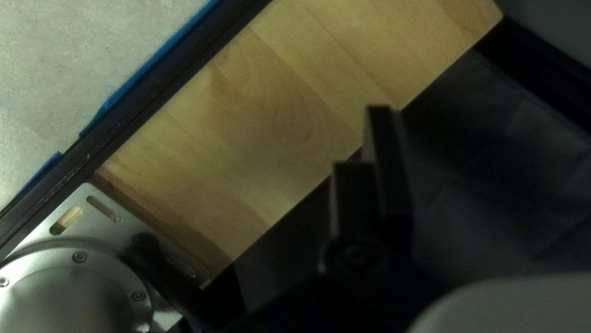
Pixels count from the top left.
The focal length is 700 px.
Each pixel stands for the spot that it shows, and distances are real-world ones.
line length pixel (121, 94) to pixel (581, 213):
39.3 cm
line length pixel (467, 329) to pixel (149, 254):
47.0 cm
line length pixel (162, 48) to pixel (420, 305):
38.9 cm
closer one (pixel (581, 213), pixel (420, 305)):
Pixel (420, 305)
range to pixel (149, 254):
52.7 cm
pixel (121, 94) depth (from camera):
46.4 cm
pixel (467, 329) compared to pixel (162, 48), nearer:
Pixel (467, 329)
